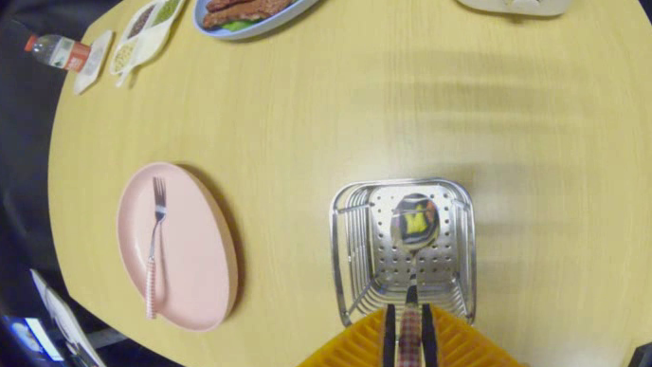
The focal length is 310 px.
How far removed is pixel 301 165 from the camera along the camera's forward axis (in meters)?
0.29

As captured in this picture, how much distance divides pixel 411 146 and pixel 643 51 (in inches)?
12.54

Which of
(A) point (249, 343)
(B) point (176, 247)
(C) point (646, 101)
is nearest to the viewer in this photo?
(C) point (646, 101)

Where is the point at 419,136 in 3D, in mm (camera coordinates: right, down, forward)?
(80, -48, 256)

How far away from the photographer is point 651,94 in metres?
0.17

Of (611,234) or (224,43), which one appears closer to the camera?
(611,234)

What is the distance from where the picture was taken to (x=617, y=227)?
0.610ft

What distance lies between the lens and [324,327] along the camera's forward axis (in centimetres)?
27.9

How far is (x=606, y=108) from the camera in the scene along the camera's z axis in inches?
7.60

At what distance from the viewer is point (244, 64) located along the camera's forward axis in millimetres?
322

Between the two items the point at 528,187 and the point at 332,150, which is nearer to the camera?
the point at 528,187

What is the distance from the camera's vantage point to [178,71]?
0.36 meters

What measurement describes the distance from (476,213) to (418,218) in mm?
56

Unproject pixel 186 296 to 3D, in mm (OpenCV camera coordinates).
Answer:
(-188, 155, 329)

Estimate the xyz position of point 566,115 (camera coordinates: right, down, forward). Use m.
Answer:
(0.214, -0.075, 0.209)

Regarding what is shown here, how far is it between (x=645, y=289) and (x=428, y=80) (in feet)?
1.14

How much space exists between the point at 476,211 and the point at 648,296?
0.24 m

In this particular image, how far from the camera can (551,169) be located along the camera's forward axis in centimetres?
21.5

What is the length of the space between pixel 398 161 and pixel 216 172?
198mm

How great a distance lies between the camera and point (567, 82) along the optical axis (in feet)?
0.68

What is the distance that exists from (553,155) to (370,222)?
0.18m

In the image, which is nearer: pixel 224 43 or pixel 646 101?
pixel 646 101

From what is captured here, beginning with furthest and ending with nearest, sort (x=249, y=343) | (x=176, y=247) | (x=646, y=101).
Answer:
(x=176, y=247) > (x=249, y=343) > (x=646, y=101)
